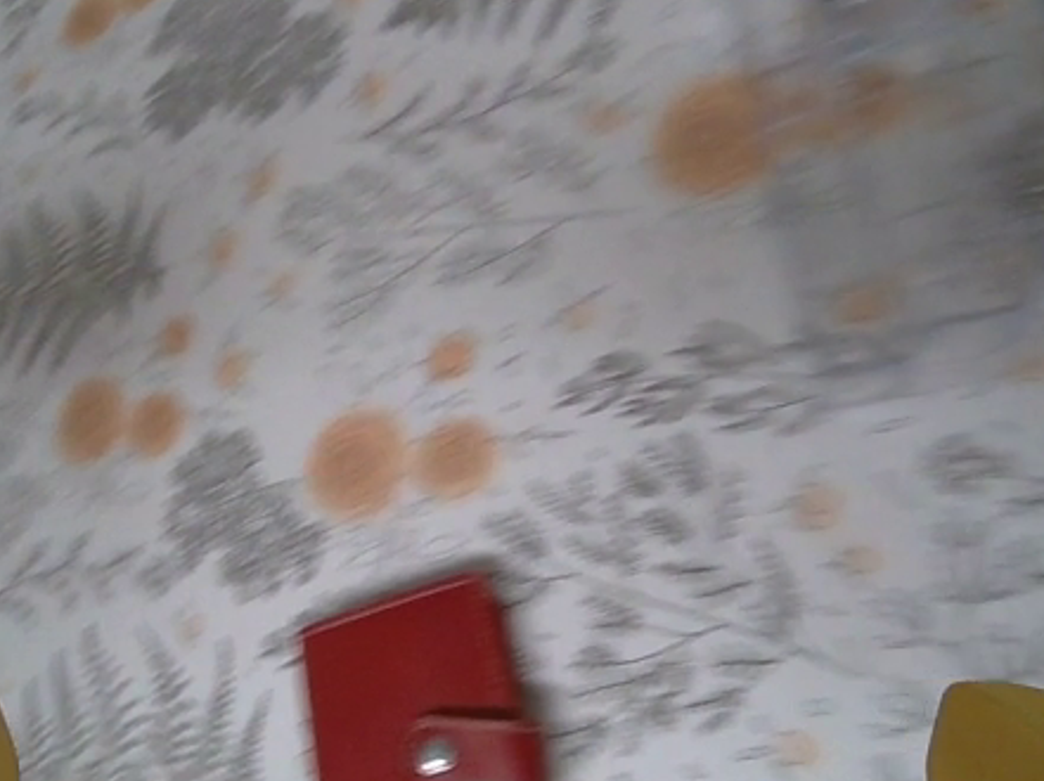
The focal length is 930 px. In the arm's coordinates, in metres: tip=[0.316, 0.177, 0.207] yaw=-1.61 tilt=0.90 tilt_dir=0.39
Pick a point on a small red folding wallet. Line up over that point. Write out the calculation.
Small red folding wallet: pixel (432, 758)
Going straight down, the gripper lands at: (791, 720)
Offset right in the picture: about -0.101 m
Offset up in the picture: about -0.009 m
Picture right, in the arm's axes = (cos(yaw), sin(yaw)) = (cos(-1.61), sin(-1.61)) = (-0.039, -0.999)
Picture up, in the arm's axes = (-sin(yaw), cos(yaw)) = (0.999, -0.039)
Move = offset right * picture right + offset up * picture up = -0.101 * (-0.039, -0.999) + (-0.009) * (0.999, -0.039) = (-0.005, 0.101) m
New position = tip + move = (0.316, 0.177) + (-0.005, 0.101) = (0.311, 0.278) m
Distance to move = sqrt((-0.005)^2 + 0.101^2) = 0.101 m
Lined up before the move (within 0.02 m)? 0.101 >= 0.02, so no
